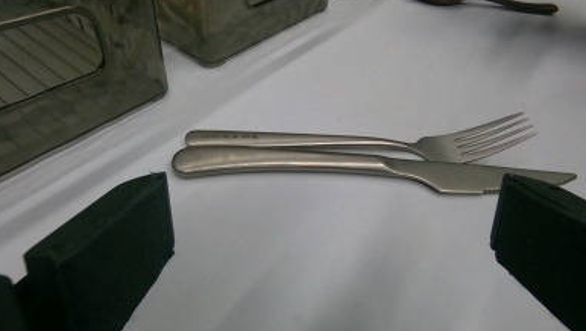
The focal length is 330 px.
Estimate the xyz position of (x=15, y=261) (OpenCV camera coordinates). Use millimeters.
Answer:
(-107, 37, 130)

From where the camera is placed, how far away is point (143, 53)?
0.17 metres

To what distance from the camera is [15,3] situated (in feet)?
0.40

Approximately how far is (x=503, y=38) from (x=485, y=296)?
280 mm

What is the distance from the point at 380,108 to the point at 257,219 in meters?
0.12

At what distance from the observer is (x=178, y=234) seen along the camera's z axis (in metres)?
0.14

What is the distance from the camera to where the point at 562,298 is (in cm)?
6.6

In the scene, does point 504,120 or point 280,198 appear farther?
point 504,120

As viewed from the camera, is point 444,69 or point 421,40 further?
point 421,40

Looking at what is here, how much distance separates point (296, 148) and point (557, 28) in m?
0.35

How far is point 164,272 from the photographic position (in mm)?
132

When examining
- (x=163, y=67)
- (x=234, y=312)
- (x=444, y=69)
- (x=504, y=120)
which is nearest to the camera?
(x=234, y=312)

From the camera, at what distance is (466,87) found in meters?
0.25

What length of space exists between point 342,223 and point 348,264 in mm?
21

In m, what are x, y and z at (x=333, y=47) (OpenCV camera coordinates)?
(0.033, -0.096, 0.266)

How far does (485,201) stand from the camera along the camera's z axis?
0.17m

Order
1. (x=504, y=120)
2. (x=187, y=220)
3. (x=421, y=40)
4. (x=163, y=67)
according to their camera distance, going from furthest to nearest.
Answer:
1. (x=421, y=40)
2. (x=504, y=120)
3. (x=163, y=67)
4. (x=187, y=220)

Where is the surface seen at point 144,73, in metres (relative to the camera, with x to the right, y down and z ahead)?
(-0.081, -0.050, 0.182)

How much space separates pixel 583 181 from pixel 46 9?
0.29 metres

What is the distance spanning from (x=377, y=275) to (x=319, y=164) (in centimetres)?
6.3

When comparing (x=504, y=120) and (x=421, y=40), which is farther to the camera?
(x=421, y=40)

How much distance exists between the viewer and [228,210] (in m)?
0.15

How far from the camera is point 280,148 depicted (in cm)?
18.3
